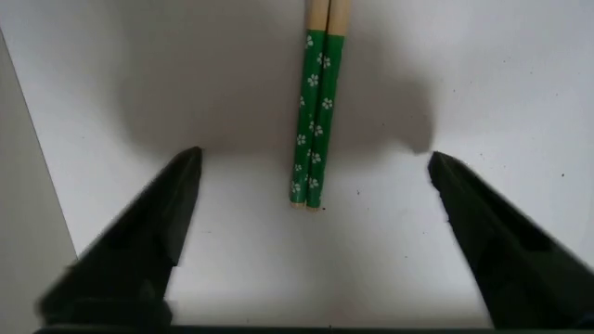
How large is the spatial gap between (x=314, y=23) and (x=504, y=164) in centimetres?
12.9

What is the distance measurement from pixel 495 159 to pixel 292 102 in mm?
115

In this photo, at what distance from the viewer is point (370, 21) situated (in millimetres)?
132

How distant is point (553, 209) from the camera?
17.6 centimetres

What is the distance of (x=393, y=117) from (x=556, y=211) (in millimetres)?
117

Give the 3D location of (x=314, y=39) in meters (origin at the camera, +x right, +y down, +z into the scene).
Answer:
(0.008, -0.055, 0.129)

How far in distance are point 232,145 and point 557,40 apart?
0.163m

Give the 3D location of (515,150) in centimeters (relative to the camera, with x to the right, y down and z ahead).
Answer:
(11.9, -0.9, 16.3)

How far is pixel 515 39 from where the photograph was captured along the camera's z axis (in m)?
0.139

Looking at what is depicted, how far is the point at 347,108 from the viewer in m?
0.149

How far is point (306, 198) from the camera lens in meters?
0.167

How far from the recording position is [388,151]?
6.36 inches

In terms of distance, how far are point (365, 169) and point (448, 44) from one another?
71mm

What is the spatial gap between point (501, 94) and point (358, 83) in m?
0.073

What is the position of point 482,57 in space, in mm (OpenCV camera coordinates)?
(88, -52, 143)

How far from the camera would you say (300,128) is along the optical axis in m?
0.145

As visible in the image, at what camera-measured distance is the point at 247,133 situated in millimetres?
154

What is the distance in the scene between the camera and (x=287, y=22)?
0.132 metres
